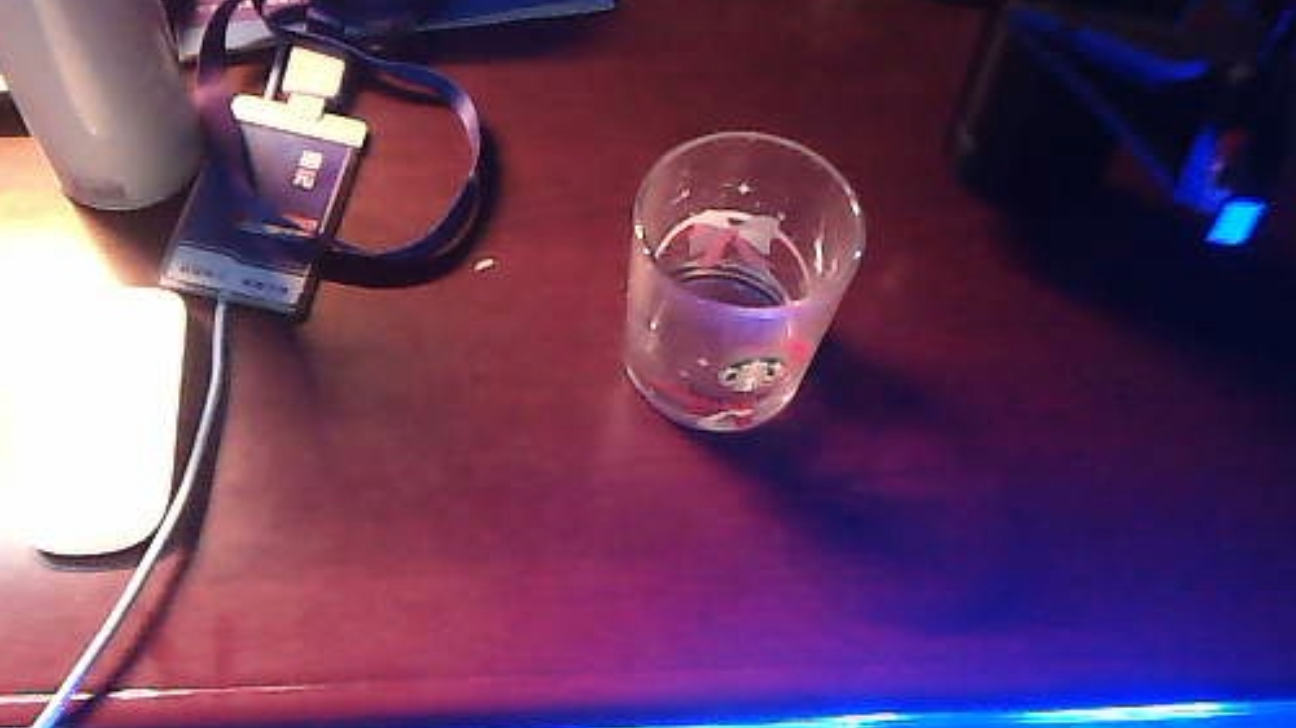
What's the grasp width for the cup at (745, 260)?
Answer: around 7.1 cm
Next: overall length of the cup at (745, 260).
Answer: around 11.2 cm
